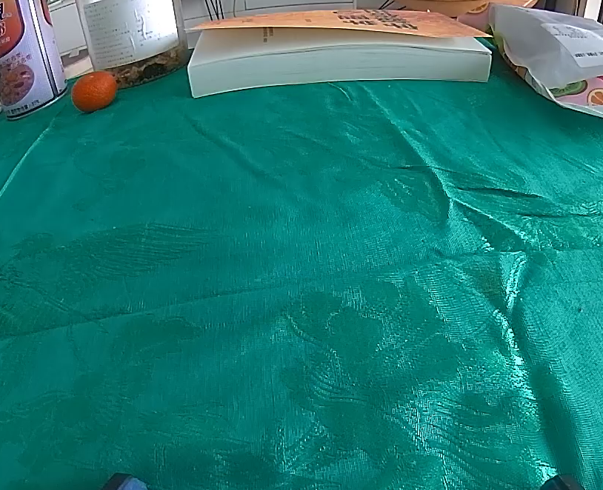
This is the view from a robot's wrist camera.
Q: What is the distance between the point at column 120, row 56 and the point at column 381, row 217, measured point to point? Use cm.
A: 25.6 centimetres
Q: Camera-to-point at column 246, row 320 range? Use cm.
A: 14.3 centimetres
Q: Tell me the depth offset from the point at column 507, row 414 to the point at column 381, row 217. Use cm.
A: 6.6 centimetres
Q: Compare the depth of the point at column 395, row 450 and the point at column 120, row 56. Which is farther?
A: the point at column 120, row 56
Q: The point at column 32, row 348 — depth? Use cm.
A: 14.1 centimetres
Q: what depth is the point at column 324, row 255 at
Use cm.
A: 16.2 centimetres
